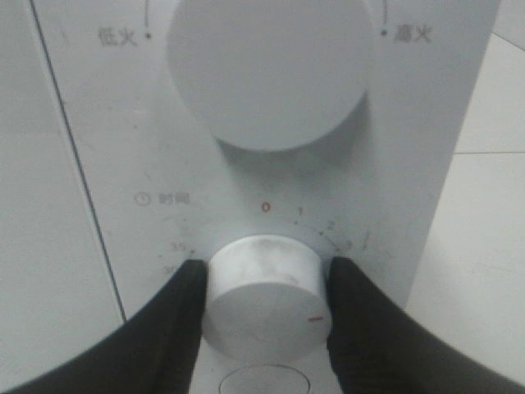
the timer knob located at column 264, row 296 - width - 3.2 centimetres
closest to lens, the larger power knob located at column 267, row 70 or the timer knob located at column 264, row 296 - the larger power knob
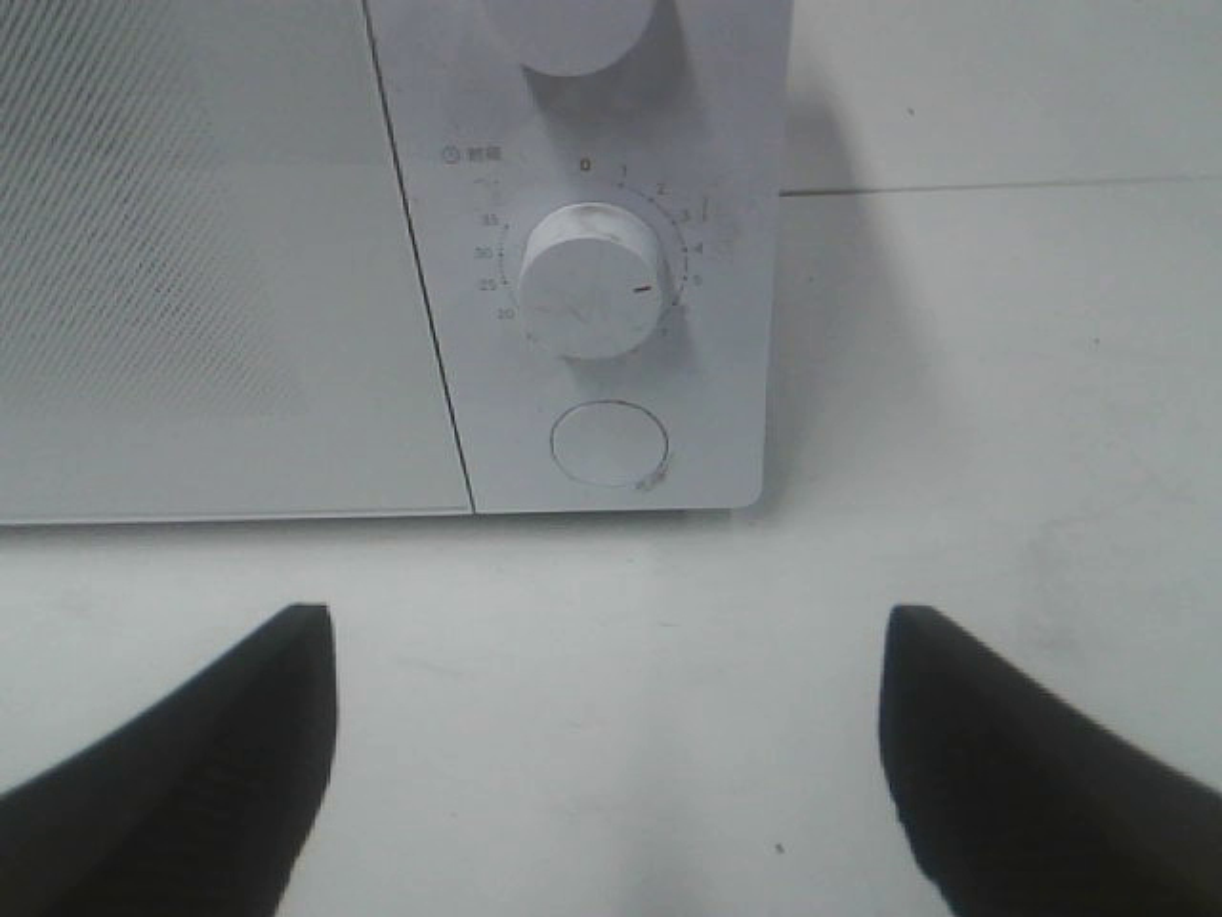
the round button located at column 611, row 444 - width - 3.5 centimetres
